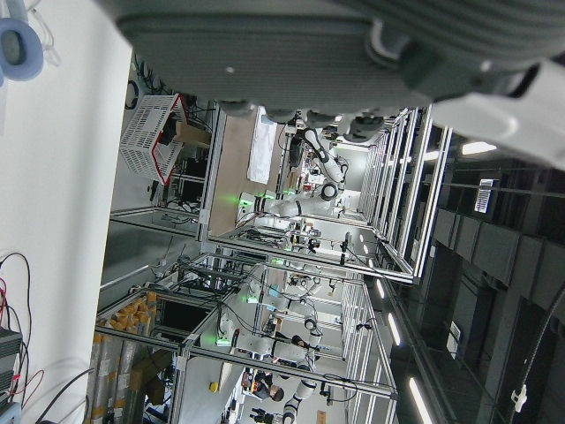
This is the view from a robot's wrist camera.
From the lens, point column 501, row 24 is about 7 centimetres away.
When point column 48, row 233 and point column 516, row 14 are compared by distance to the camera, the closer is point column 516, row 14.
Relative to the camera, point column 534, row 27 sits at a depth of 7 centimetres.
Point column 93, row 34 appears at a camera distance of 94 centimetres.
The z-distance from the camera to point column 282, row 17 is 9 centimetres.
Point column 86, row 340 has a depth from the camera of 108 centimetres.
